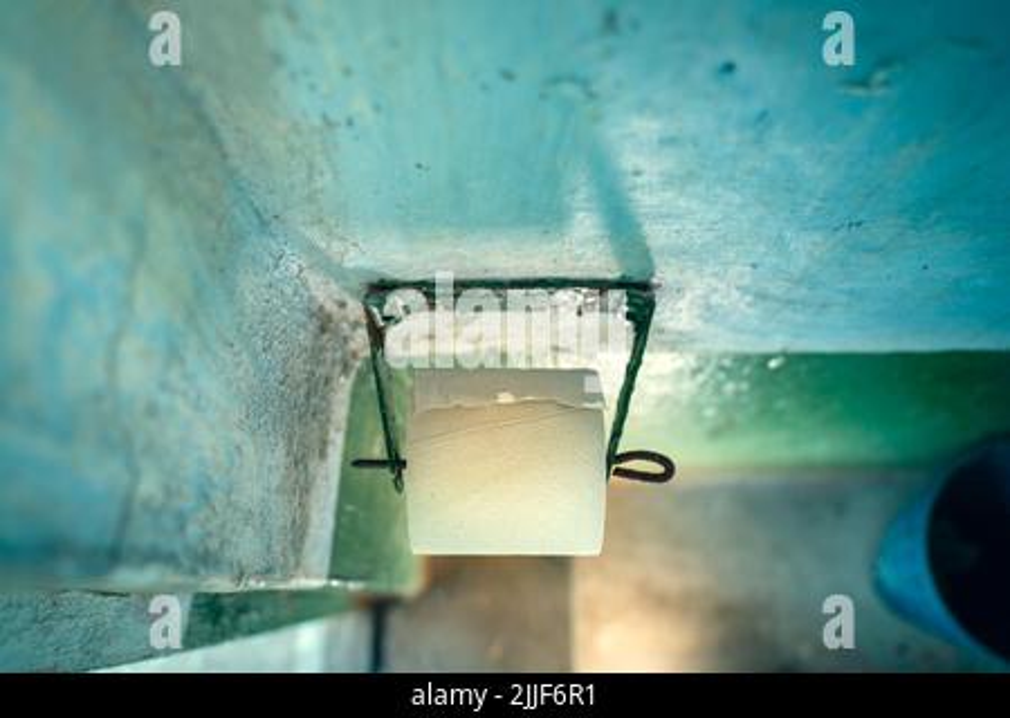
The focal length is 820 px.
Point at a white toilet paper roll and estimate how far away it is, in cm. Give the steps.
Pixel: (506, 463)
Endpoints: (407, 465), (604, 458)
Span in pixels = sqrt((604 - 407)^2 + (465 - 458)^2) = 197 px
True span ≈ 9.3 cm
Depth = focal length * true span / span in pixels = 820 * 9.3 / 197 = 38.7 cm
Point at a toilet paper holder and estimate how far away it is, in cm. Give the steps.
Pixel: (634, 364)
Endpoints: (371, 351), (634, 380)
Span in pixels = sqrt((634 - 371)^2 + (380 - 351)^2) = 265 px
True span ≈ 13.7 cm
Depth = focal length * true span / span in pixels = 820 * 13.7 / 265 = 42.4 cm
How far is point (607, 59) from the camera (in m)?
0.27
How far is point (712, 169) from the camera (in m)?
0.32
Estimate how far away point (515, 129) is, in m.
0.30
